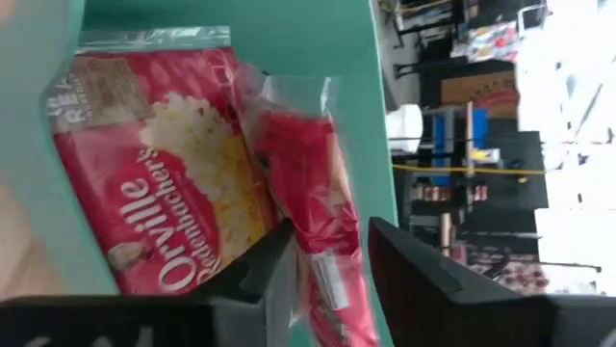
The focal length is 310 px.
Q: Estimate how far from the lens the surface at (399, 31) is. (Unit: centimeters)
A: 395.2 cm
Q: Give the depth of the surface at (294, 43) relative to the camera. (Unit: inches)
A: 7.9 in
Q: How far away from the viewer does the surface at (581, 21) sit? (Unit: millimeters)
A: 3998 mm
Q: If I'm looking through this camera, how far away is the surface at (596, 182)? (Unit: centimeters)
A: 334.1 cm
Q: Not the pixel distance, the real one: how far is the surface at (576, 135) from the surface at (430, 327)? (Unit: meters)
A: 4.912 m
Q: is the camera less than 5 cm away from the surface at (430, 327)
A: No
